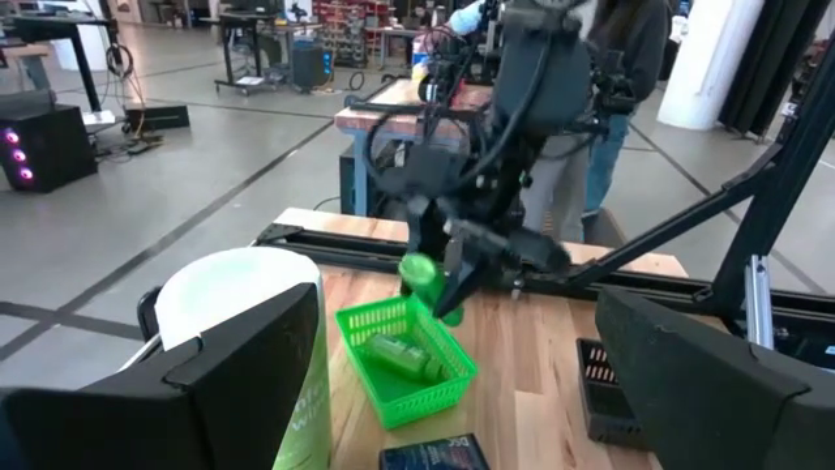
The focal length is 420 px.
TCP lateral offset to the green basket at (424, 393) (mm) = 6 to the left
remaining fingertip advance to the green basket (mm) = 256
Image vertical correction to aim the gripper at the green basket = down
